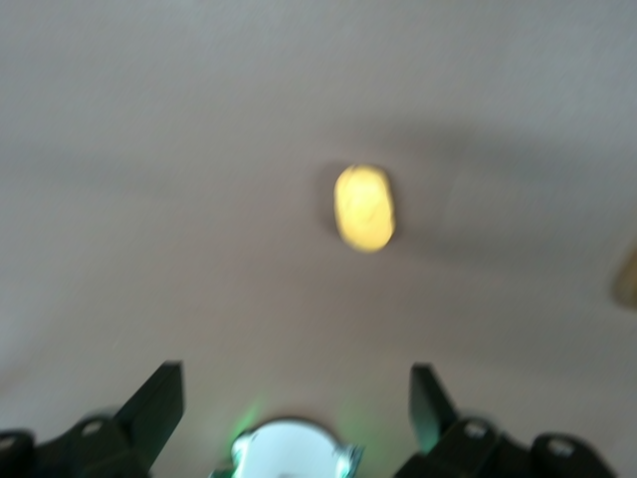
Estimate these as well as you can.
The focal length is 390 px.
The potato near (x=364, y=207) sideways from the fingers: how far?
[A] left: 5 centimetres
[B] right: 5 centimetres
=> [B]
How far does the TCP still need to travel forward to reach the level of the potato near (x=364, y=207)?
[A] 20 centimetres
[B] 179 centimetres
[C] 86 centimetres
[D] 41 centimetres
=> [A]
